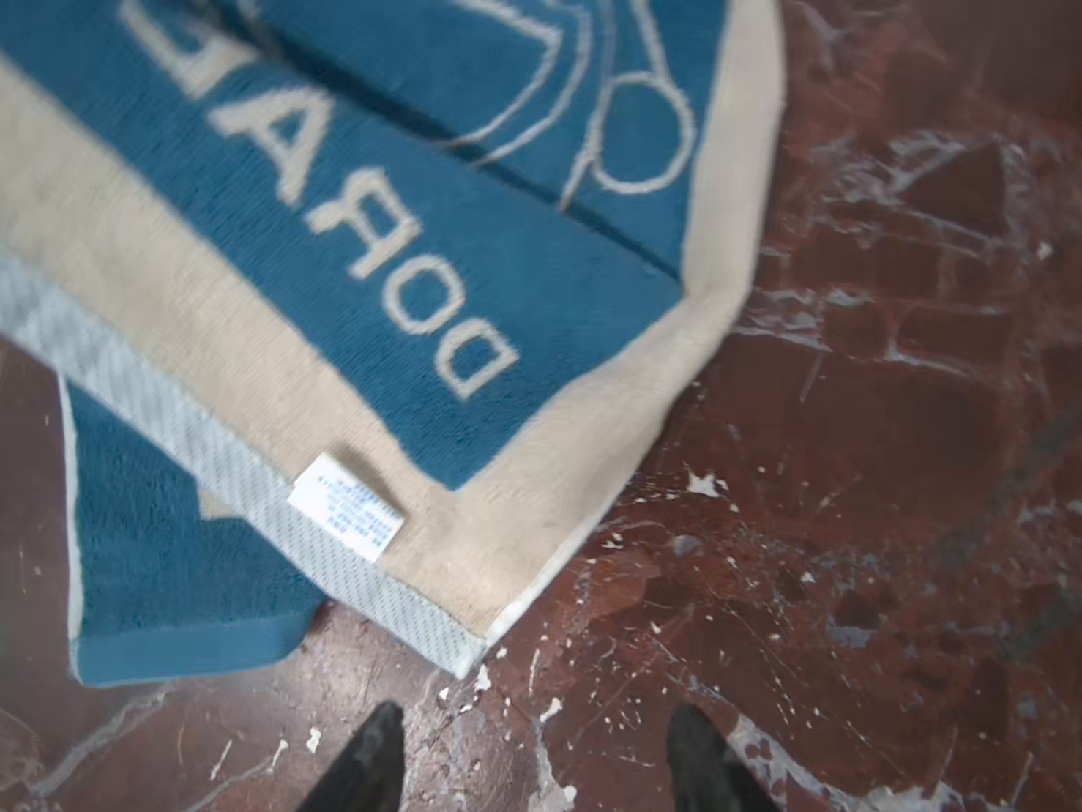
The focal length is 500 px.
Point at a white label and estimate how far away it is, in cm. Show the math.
Position in the image: (330, 496)
Endpoints: (302, 474), (389, 539)
Apparent size = √((389 − 302)² + (539 − 474)²) = 109 px
Physical size ≈ 3.5 cm
Depth = focal length × physical size ÷ apparent size = 500 × 3.5 ÷ 109 = 16.1 cm
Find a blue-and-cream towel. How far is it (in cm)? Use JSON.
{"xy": [379, 233], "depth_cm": 15.3}
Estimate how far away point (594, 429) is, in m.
0.177
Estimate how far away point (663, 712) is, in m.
0.188
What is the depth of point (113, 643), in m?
0.183
